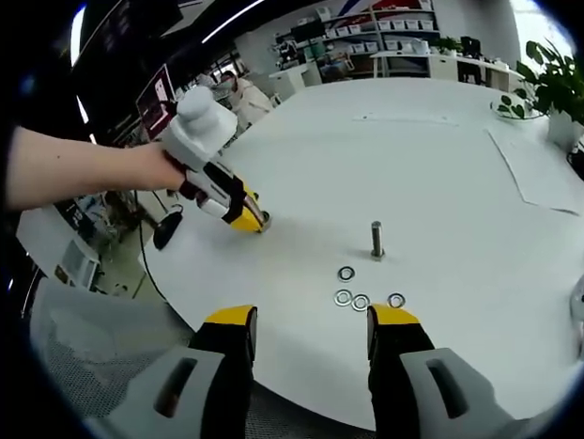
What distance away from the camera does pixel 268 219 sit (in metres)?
0.314

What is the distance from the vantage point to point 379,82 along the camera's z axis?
2.248ft

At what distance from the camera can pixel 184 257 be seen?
359mm

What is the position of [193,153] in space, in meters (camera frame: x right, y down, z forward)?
(-0.100, -0.066, 0.176)

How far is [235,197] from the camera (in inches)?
10.18

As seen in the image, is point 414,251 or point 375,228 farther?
point 414,251

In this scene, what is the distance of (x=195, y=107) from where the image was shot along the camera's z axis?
145 millimetres

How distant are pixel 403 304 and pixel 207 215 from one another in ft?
1.339

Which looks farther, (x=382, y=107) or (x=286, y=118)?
(x=286, y=118)

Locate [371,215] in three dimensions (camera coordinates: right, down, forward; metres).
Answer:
(0.108, -0.005, 0.256)

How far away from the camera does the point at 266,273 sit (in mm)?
261

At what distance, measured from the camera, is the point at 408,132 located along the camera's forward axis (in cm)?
35.2

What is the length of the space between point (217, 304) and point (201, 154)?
7.95 inches

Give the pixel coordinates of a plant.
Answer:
[553, 81]

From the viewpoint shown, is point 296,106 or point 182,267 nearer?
point 182,267

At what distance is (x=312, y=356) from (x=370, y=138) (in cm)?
40.9

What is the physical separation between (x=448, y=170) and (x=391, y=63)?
5.025 metres

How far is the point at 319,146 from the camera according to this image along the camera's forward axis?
430 millimetres
